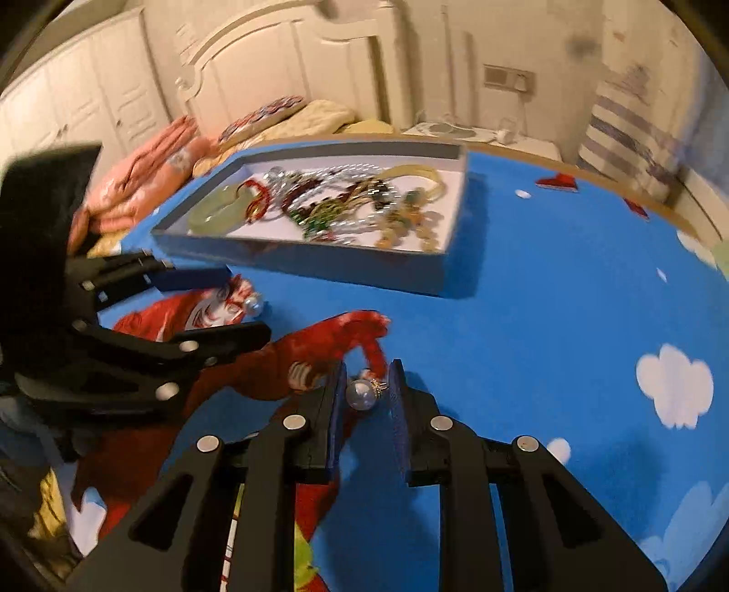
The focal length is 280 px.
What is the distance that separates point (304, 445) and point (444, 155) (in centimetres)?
26.8

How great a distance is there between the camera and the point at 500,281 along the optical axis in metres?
0.158

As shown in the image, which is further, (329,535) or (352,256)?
(352,256)

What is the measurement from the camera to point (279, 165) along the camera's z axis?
0.313 metres

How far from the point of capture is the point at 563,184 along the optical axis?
21.9 centimetres

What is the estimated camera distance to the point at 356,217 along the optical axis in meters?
0.213

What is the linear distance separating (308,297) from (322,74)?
1144 millimetres

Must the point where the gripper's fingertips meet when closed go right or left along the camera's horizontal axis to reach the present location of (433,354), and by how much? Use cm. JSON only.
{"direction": "right", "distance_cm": 3.2}

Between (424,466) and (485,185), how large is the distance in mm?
245

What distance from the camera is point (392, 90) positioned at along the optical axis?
794 mm

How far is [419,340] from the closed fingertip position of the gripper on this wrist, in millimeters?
33

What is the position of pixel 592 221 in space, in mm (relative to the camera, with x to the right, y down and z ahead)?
(199, -71, 181)

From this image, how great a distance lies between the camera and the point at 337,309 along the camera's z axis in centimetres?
16.3

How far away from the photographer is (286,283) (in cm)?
18.4

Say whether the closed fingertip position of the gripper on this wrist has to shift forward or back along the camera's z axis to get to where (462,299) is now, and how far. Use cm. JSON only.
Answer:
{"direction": "forward", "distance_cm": 2.5}

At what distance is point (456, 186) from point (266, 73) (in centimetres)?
129.7

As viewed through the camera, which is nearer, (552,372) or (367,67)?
(552,372)

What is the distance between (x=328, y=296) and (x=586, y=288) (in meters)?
0.170

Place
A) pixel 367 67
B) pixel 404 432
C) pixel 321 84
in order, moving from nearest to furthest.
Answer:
pixel 404 432 → pixel 367 67 → pixel 321 84

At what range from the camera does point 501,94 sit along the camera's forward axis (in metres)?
0.662

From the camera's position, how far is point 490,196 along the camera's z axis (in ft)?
0.712

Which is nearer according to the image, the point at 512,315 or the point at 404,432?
the point at 404,432

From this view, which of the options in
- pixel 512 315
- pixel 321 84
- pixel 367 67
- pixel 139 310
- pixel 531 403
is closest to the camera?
pixel 531 403

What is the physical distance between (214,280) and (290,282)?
2.22 inches

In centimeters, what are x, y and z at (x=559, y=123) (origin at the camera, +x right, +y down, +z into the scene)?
(63.7, -58.7, 62.0)

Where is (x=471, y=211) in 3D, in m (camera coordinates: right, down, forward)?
(0.084, -0.072, 0.206)

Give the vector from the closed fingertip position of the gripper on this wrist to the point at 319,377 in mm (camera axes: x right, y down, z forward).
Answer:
(-25, 2, 8)
